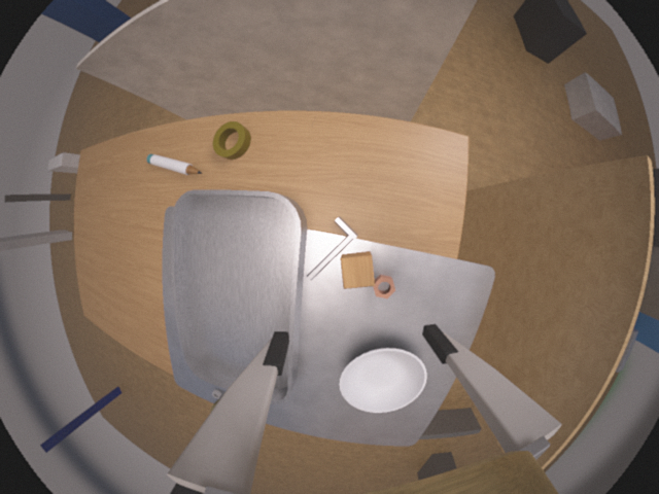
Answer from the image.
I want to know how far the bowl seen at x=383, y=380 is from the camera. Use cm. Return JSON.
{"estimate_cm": 30.0}
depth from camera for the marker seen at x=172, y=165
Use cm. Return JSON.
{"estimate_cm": 28.3}
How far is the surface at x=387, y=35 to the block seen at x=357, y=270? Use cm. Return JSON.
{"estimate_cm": 44.1}
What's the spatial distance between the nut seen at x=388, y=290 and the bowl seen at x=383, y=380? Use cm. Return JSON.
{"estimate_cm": 14.7}
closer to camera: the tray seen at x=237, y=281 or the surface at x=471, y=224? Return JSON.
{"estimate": "tray seen at x=237, y=281"}
